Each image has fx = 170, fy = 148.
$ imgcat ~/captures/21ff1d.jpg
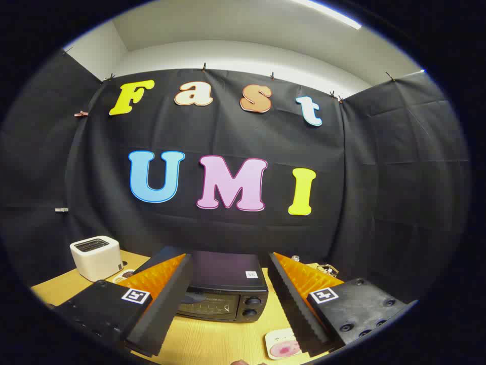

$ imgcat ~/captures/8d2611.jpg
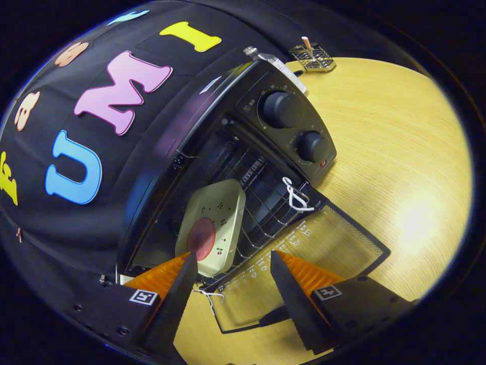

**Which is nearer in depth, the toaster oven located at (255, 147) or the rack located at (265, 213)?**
The toaster oven.

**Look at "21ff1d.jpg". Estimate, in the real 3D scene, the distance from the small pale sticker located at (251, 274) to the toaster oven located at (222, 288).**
Approximately 11 centimeters.

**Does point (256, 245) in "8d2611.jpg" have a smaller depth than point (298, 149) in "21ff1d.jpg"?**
Yes.

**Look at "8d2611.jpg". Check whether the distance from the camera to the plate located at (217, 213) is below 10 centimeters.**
No.

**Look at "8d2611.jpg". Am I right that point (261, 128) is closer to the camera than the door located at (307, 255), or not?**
Yes.

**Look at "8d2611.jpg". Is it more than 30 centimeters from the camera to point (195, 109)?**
No.

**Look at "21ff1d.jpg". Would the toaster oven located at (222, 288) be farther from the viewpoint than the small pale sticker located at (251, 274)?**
No.

